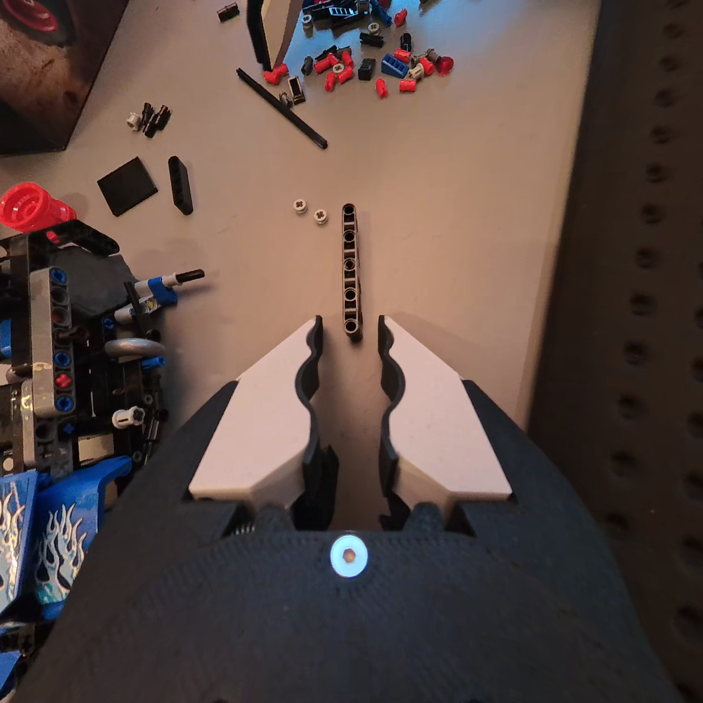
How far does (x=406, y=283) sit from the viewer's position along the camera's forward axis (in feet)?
0.519

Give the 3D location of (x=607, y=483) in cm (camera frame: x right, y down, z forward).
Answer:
(9.5, 4.9, 10.9)

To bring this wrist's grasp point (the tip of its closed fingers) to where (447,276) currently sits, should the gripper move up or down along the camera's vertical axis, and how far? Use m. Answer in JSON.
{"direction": "up", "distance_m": 0.024}

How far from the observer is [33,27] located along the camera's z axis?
186 millimetres

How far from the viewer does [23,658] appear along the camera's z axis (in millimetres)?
131

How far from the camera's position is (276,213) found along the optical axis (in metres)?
0.178

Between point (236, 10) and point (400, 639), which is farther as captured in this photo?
point (236, 10)

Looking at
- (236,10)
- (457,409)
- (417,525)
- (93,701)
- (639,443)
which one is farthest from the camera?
(236,10)

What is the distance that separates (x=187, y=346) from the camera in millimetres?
165

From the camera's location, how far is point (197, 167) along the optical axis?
0.636ft

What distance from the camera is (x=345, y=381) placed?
0.150 metres

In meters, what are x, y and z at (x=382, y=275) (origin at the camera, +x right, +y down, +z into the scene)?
(0.017, -0.041, 0.161)

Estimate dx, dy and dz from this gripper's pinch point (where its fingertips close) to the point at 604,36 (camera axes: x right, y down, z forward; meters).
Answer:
(0.143, -0.163, 0.015)

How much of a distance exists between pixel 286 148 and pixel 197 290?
107 mm

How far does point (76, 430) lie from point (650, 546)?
0.213 meters

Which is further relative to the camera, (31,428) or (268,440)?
(31,428)

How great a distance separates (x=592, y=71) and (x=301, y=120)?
0.170 m

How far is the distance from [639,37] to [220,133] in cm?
24.2

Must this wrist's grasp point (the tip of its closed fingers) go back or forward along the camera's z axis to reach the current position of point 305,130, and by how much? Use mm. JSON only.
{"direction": "forward", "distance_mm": 33}

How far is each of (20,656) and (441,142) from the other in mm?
331

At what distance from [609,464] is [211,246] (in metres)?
0.221

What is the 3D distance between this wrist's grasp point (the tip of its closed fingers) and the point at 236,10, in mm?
262

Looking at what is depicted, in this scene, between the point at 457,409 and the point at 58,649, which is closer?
the point at 58,649

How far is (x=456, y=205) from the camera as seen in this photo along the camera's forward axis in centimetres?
16.5

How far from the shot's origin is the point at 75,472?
0.356 feet

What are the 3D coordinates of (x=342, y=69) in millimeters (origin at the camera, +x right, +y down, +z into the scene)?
(-6, -184, 193)

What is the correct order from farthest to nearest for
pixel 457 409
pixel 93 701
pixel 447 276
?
pixel 447 276
pixel 457 409
pixel 93 701
